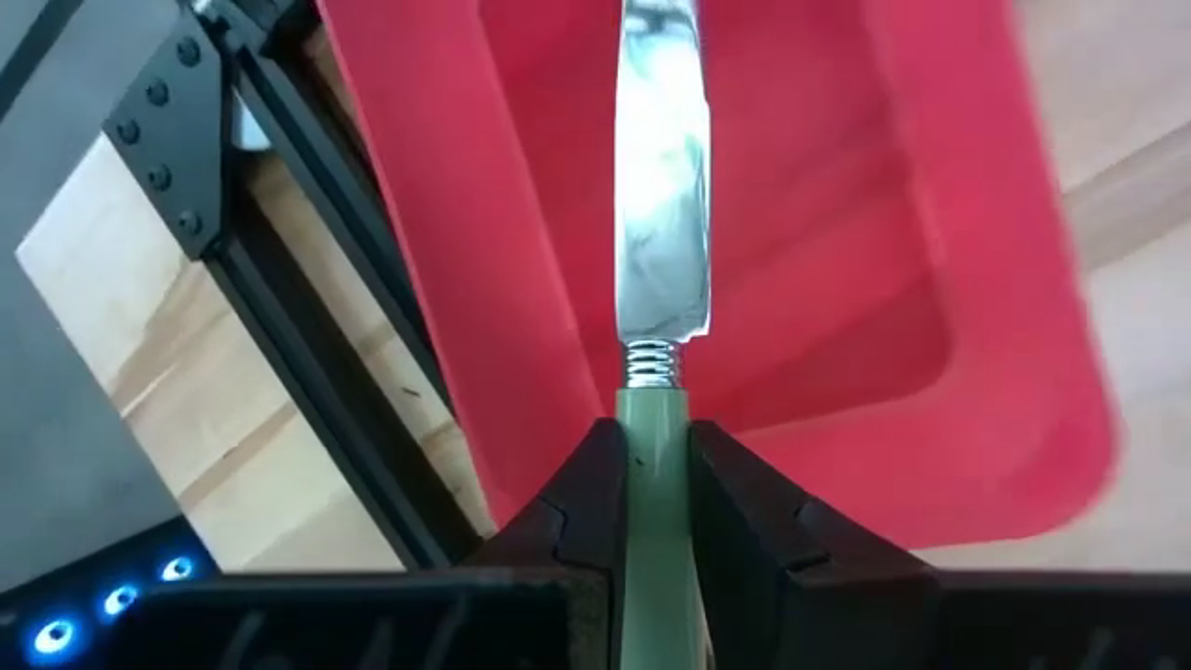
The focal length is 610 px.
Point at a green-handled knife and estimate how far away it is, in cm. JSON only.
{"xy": [663, 121], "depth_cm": 11.2}
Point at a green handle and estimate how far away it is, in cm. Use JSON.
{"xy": [663, 615], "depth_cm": 9.5}
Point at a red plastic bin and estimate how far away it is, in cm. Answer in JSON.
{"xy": [890, 365], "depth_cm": 17.9}
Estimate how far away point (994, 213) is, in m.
0.162
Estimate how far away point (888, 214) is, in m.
0.171
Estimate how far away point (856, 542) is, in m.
0.063
